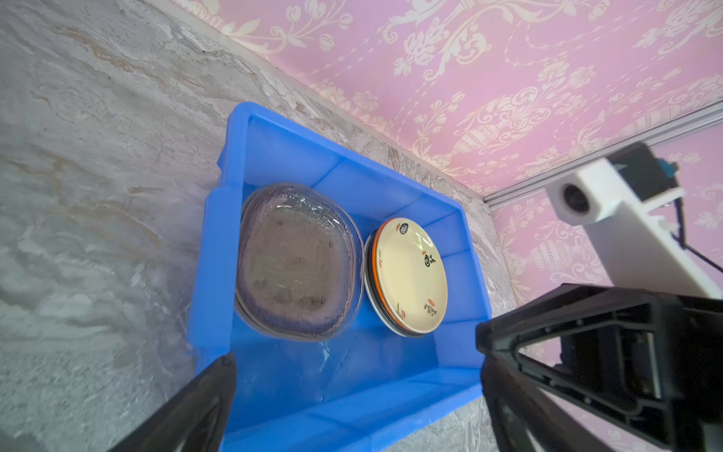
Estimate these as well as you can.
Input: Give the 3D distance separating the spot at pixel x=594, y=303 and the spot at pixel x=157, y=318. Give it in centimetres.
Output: 29.3
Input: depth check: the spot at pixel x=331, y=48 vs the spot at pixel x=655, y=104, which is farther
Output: spot at pixel x=655, y=104
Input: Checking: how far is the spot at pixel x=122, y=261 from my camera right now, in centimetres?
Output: 19.4
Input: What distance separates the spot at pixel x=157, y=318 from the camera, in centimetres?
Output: 19.7
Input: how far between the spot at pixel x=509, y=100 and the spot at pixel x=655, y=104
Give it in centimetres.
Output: 33.1
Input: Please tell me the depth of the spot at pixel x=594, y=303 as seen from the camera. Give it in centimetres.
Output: 13.9
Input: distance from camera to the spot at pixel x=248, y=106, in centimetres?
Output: 20.0
